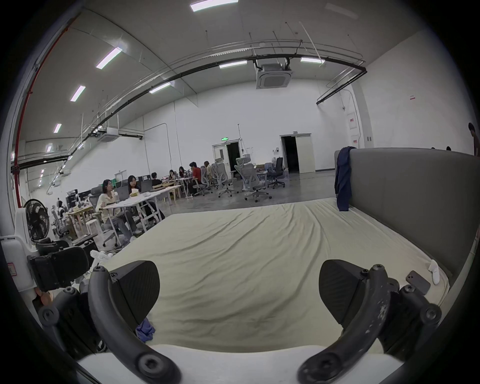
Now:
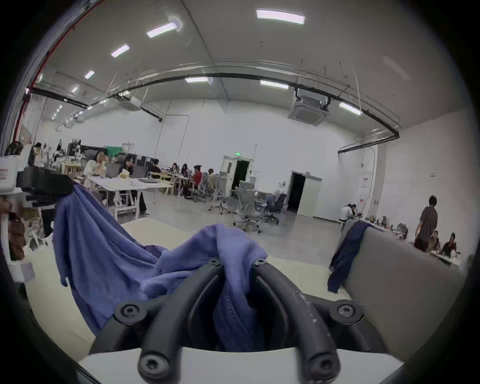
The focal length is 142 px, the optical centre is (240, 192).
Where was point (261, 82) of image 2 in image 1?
[220, 66]
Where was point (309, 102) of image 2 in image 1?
[271, 68]
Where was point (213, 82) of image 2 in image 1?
[176, 83]
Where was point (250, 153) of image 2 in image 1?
[236, 134]
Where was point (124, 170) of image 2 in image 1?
[133, 189]
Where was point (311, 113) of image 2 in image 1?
[276, 77]
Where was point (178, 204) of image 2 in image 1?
[189, 203]
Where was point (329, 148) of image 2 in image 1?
[306, 103]
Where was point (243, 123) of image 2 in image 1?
[218, 109]
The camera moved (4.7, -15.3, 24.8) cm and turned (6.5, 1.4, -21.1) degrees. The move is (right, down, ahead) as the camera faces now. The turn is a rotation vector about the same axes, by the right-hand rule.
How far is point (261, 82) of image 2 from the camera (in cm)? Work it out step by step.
In image 1: (220, 66)
Lens distortion: too large to triangulate
Depth by eye ≈ 467.8 cm
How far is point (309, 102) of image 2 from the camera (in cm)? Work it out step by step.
In image 1: (271, 68)
Lens distortion: too large to triangulate
Depth by eye ≈ 287.1 cm
